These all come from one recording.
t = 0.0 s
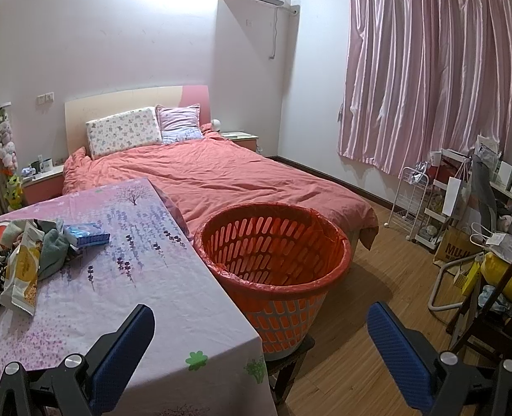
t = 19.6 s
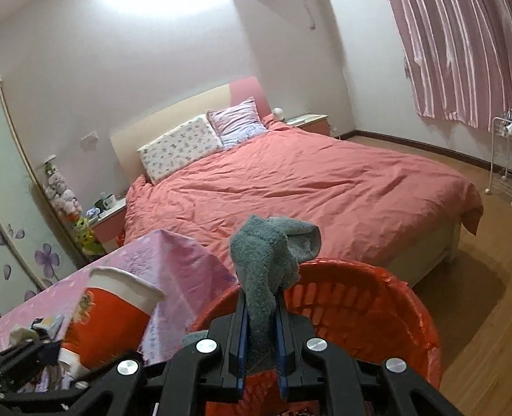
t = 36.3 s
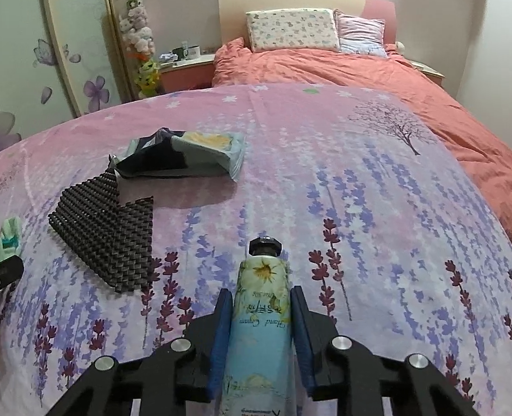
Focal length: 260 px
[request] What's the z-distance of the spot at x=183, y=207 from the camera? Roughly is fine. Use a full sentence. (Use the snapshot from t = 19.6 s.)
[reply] Along the camera's viewing axis, the spot at x=183, y=207 is 1.3 metres out.
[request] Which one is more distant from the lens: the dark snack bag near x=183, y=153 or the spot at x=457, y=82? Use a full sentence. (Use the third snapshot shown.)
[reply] Between the spot at x=457, y=82 and the dark snack bag near x=183, y=153, the one that lies farther from the camera is the spot at x=457, y=82.
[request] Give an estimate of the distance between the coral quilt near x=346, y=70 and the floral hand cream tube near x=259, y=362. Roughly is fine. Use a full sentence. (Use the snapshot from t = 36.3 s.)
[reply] Taking depth into account, the coral quilt near x=346, y=70 and the floral hand cream tube near x=259, y=362 are 1.6 metres apart.
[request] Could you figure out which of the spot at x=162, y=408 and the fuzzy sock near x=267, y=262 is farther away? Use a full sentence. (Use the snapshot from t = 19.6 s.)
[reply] Between the fuzzy sock near x=267, y=262 and the spot at x=162, y=408, the one that lies farther from the camera is the fuzzy sock near x=267, y=262.
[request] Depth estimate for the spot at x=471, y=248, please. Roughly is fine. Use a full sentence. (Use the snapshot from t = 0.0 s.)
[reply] The spot at x=471, y=248 has a depth from the camera of 1.3 metres.
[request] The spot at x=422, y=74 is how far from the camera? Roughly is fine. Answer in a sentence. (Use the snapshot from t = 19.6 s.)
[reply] The distance from the camera to the spot at x=422, y=74 comes out to 1.6 metres.
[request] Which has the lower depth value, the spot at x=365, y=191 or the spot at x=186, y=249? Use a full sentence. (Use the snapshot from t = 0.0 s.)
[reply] In the comparison between the spot at x=365, y=191 and the spot at x=186, y=249, the closer to the camera is the spot at x=186, y=249.
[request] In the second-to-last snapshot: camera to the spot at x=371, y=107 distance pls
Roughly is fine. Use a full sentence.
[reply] Relative to the camera, the spot at x=371, y=107 sits at a depth of 2.5 metres.
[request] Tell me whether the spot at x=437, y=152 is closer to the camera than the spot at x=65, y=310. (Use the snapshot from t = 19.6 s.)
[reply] No
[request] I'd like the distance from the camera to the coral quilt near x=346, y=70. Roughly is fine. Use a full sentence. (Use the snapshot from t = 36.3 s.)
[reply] The photo places the coral quilt near x=346, y=70 at a depth of 1.3 metres.
